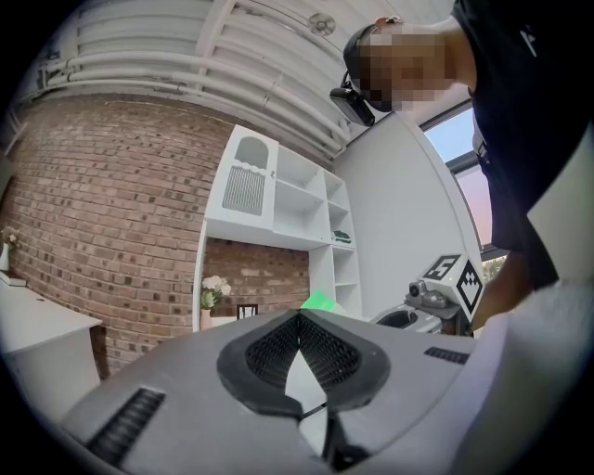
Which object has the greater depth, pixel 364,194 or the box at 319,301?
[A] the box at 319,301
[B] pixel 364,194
B

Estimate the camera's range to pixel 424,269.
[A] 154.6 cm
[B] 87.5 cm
B

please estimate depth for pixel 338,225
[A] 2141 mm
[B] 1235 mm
B

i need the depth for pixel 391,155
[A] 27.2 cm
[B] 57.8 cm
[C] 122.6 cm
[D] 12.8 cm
C

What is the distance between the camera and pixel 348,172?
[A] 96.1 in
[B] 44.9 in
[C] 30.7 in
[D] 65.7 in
D

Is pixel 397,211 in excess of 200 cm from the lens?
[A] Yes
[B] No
B

